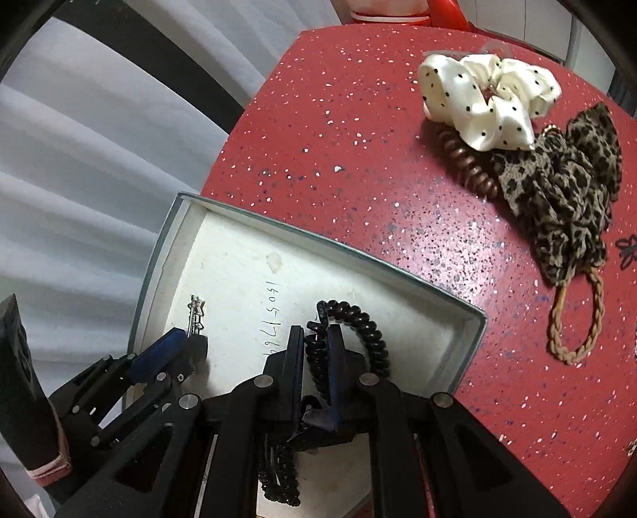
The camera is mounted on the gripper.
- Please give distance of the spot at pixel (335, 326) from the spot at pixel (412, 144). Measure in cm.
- Around 12.2 centimetres
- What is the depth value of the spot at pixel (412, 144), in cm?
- Around 13.2 centimetres
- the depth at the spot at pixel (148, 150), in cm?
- Around 26.3 centimetres
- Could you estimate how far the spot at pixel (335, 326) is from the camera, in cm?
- Around 11.7 centimetres
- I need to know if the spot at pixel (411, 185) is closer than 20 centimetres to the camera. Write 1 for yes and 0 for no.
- 1
